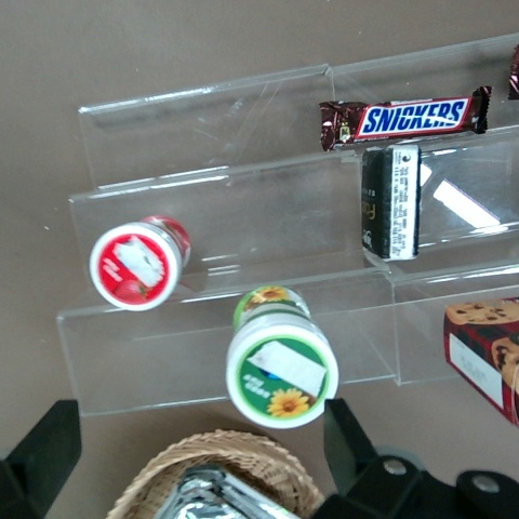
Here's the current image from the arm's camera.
Compare the green gum located at (279,361) and the red gum located at (136,263): which one is farther from the gripper's fingertips?
The red gum
Which vertical image direction should the gripper follow to keep its distance from the rack located at (202,161)?
Down
Hey, can you tell me whether the rack located at (202,161) is to the left of the gripper? True or false?
True
hey, quick one: if someone slid the red gum located at (136,263) over to the rack located at (202,161), would it be getting closer to the camera or farther from it?
Farther
